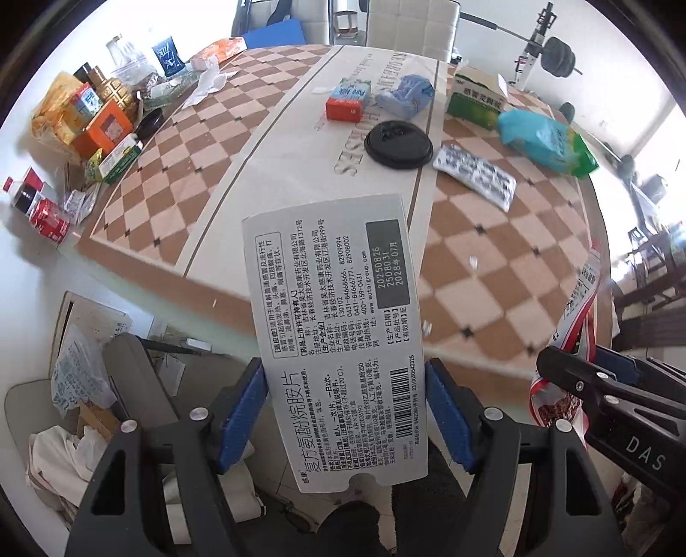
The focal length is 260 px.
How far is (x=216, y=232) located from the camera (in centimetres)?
27.5

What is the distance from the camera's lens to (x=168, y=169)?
1.034 ft

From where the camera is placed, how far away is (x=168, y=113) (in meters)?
0.372

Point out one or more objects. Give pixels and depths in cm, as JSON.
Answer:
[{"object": "checkered table", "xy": [494, 265], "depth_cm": 25.3}, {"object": "black lid", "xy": [398, 139], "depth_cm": 28.9}, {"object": "crumpled blue bag", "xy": [406, 94], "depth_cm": 30.0}, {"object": "blister pack", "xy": [474, 176], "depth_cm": 28.0}, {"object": "white medicine box", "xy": [338, 326], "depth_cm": 10.7}, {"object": "green medicine box", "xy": [476, 100], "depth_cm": 27.8}]

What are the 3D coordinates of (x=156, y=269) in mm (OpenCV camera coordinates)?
(-234, -27, 265)

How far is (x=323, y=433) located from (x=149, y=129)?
0.606 meters

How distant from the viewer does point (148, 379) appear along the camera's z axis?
504 millimetres

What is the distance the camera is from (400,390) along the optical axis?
4.31 inches

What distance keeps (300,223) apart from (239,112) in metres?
0.397

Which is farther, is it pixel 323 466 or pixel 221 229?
pixel 221 229

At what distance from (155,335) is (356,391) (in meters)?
1.147

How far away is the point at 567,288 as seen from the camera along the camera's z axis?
24.1 cm

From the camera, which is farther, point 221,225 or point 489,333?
point 221,225

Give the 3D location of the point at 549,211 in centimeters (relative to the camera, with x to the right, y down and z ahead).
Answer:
(28.5, -11.3, 27.4)

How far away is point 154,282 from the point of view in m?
0.260

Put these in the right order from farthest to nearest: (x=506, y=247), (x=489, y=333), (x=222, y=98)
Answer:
(x=222, y=98) → (x=506, y=247) → (x=489, y=333)

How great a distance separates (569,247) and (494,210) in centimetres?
13.1

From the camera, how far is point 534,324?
23.2 cm
